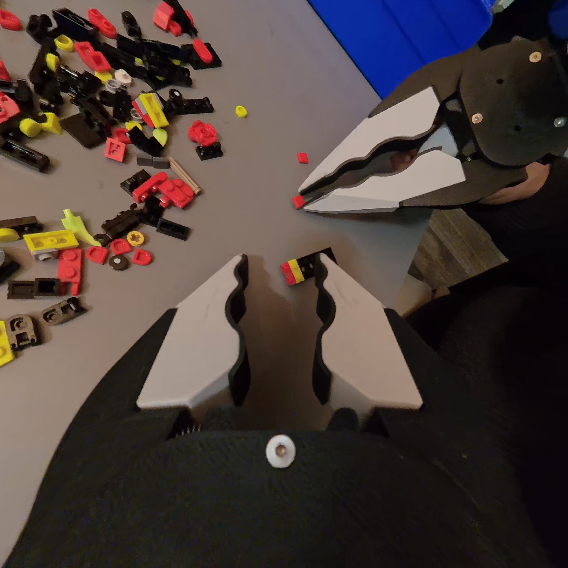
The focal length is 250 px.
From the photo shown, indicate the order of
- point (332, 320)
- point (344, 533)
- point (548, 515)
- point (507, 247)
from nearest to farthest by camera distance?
point (344, 533) < point (332, 320) < point (548, 515) < point (507, 247)

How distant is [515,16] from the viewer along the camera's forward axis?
4.792ft

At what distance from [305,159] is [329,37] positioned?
174 mm

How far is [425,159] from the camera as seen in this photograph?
0.16 m

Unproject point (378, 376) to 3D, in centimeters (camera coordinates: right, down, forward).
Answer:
(2.7, 2.6, 7.0)

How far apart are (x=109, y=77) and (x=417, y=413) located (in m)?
0.22

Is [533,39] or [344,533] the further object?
[533,39]

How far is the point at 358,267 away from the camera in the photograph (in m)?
0.21

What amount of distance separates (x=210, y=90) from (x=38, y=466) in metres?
0.23

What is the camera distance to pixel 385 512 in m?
0.04

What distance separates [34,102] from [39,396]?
0.14 meters

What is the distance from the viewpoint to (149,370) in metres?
0.07

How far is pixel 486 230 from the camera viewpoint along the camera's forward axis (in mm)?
277

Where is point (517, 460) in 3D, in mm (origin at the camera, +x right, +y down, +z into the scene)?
(135, 101, 143)

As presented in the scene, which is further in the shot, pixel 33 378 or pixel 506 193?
pixel 506 193

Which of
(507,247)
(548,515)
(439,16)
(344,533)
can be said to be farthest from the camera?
(507,247)

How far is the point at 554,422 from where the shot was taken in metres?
0.14

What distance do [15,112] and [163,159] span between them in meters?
0.06

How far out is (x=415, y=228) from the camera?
0.26 metres

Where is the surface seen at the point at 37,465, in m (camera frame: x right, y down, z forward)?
(-0.098, 0.072, 0.099)

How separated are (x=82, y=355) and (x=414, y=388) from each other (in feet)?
0.44

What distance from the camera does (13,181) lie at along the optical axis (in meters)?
0.11

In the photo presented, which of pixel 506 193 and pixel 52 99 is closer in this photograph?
pixel 52 99
